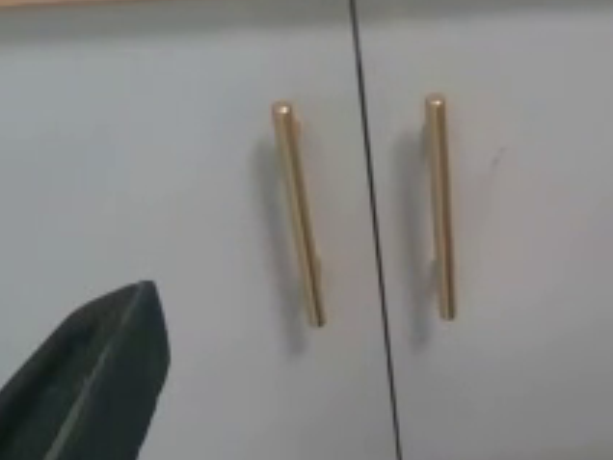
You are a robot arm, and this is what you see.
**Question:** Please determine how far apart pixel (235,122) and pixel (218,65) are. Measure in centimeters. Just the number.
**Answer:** 3.4

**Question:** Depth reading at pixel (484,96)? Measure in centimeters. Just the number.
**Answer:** 52.5

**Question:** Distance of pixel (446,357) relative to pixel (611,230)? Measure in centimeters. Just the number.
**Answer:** 14.2

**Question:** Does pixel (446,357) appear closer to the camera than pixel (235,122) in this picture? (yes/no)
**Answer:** no

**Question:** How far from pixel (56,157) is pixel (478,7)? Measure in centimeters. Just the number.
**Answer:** 24.4

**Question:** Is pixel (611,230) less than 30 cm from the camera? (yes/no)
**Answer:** no

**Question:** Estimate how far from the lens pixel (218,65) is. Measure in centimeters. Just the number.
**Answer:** 52.2

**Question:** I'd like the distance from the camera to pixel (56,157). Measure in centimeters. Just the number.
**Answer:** 55.7

